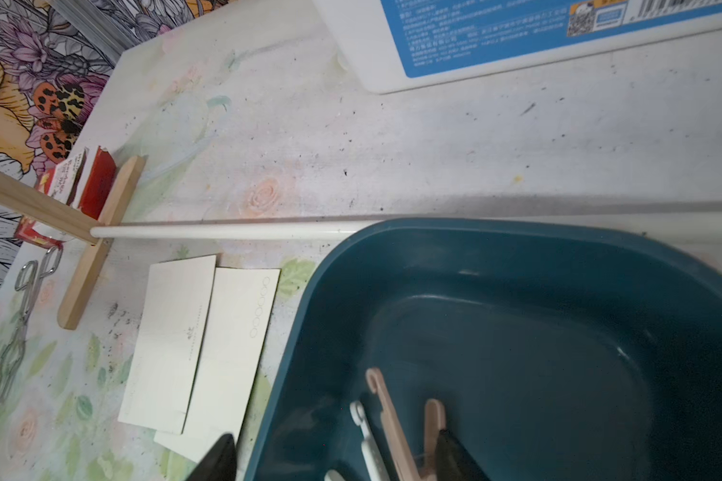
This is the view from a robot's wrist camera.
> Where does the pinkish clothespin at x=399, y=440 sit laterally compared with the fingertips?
Right 3.2 centimetres.
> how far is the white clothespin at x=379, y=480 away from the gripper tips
9.4 centimetres.
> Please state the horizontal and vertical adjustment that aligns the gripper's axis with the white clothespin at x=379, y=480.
Right 2.3 centimetres / down 8.1 centimetres.
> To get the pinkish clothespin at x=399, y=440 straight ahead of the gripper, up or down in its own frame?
Down.
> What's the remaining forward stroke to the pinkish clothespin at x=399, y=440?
4.5 centimetres.
